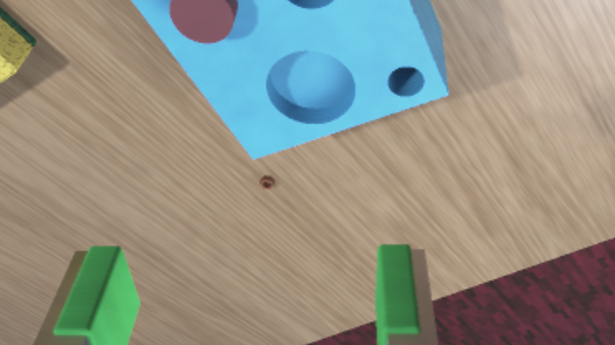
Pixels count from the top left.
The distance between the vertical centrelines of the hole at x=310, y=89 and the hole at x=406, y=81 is 5.0 cm.
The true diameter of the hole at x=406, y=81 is 1.9 cm.
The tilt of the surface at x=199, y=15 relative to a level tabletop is 0°.
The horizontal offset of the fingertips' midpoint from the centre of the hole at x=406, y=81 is 7.6 cm.
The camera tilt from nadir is 44°.
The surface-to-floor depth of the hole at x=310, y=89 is 1.4 cm.
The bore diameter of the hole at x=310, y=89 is 4.7 cm.
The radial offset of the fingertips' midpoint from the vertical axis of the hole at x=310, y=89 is 6.5 cm.
